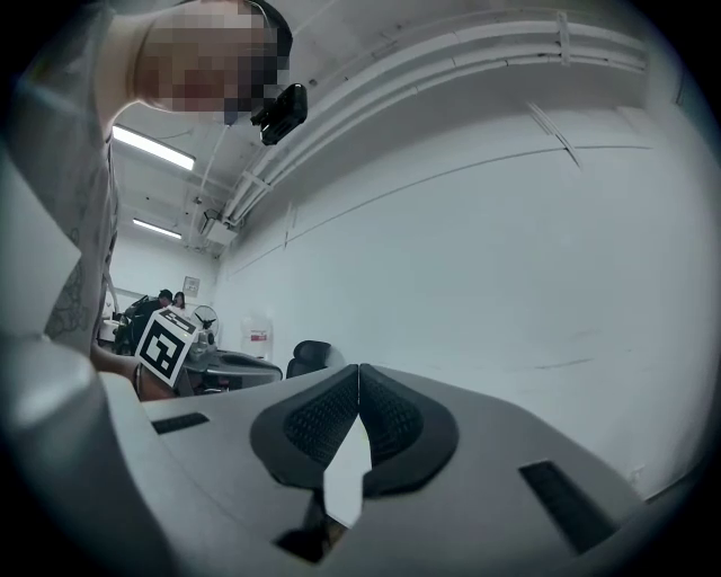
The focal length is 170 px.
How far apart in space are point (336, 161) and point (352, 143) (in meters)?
0.28

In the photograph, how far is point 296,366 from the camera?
1.13 metres

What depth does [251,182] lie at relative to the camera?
157.5 cm

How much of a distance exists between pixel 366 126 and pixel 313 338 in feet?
7.48

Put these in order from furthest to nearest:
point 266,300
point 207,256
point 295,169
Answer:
1. point 207,256
2. point 295,169
3. point 266,300

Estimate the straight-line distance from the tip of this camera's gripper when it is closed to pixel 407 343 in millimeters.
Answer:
804

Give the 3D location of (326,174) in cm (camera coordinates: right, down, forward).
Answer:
(-38.8, -124.4, 168.7)

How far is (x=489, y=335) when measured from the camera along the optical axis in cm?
62.4

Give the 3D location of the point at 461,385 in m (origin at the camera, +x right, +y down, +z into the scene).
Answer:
(0.449, 0.450, 0.638)

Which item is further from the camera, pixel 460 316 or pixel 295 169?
pixel 295 169

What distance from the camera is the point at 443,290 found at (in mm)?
787

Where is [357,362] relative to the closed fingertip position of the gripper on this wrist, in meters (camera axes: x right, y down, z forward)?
(-0.013, 0.407, 0.868)

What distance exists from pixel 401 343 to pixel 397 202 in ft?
2.87

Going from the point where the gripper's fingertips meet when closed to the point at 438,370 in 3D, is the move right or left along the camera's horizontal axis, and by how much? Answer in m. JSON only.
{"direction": "right", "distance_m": 0.372}

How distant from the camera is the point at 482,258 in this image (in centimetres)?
70.3

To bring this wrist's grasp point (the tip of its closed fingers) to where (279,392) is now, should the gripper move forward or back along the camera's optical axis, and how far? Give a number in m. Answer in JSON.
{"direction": "back", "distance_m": 0.041}

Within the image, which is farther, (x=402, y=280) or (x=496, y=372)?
(x=402, y=280)

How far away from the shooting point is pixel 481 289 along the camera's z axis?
68.3cm

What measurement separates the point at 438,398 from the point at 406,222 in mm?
1047

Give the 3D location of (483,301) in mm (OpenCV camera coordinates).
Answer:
(549, 70, 667)

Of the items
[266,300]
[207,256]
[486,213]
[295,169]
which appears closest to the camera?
[486,213]

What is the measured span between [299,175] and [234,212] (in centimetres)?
114.4

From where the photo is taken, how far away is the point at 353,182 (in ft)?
4.50

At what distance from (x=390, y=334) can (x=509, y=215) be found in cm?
86.9

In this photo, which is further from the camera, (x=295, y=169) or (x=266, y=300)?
(x=295, y=169)

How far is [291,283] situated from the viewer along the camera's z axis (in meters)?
1.56

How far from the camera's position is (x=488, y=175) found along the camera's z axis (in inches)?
28.79
